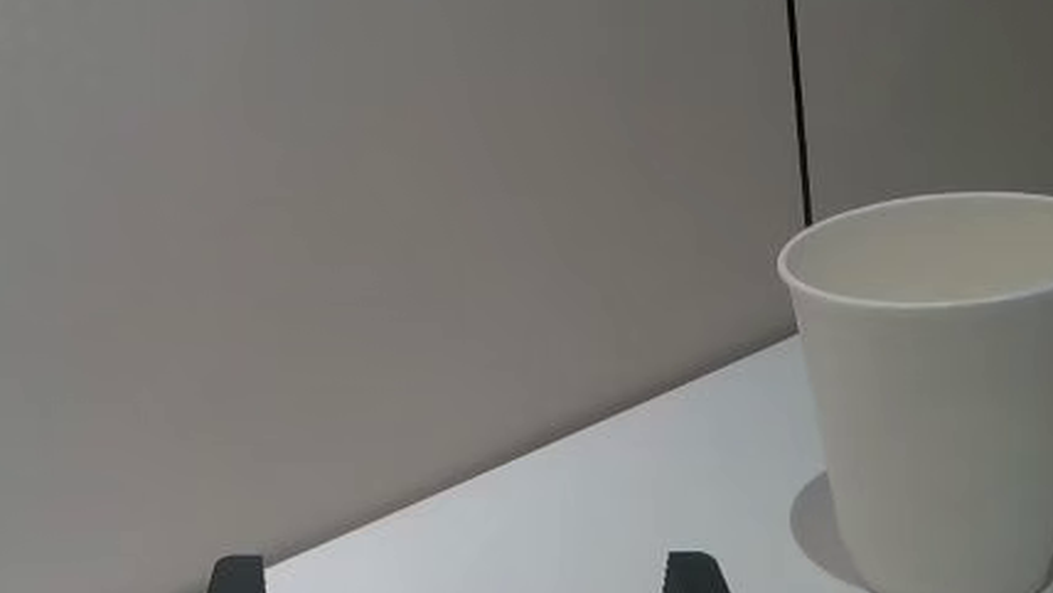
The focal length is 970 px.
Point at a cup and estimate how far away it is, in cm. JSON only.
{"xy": [950, 308], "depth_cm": 24.8}
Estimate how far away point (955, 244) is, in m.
0.309
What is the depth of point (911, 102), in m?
0.484
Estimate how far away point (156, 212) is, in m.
0.359
